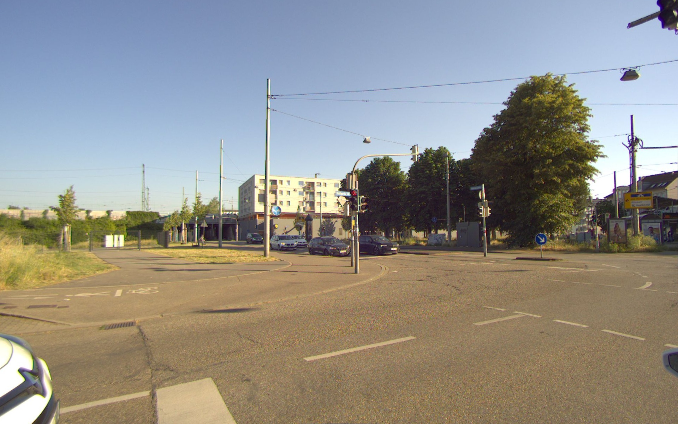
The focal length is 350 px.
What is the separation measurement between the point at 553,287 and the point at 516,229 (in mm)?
28007

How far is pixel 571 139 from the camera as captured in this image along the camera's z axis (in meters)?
29.6

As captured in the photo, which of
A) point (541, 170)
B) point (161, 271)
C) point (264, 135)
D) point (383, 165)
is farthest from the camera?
point (383, 165)

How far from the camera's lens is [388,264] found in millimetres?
15518

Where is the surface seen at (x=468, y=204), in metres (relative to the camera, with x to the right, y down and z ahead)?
(18.03, -1.37, 49.40)

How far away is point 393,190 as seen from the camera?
184 feet

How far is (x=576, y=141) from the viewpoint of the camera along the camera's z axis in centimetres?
2939

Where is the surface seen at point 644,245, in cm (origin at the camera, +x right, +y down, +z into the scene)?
(2339, 231, 2685)

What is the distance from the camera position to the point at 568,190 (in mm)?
35693

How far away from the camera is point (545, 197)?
30.6 m

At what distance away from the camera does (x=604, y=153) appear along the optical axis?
29617mm

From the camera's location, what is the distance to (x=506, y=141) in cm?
3372

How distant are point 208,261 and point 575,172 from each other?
31986 mm

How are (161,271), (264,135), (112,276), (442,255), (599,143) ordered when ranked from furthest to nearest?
1. (599,143)
2. (264,135)
3. (442,255)
4. (161,271)
5. (112,276)

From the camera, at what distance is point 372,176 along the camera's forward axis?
5782 cm

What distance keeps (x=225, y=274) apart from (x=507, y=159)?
31.7 metres

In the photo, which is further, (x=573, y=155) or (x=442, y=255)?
(x=573, y=155)

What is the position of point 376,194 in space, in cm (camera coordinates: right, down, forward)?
(545, -304, 5444)

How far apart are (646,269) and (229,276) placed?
45.7 ft

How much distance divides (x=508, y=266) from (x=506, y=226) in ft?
85.3

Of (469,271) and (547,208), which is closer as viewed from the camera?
(469,271)

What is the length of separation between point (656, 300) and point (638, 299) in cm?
36

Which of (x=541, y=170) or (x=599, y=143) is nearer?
(x=541, y=170)
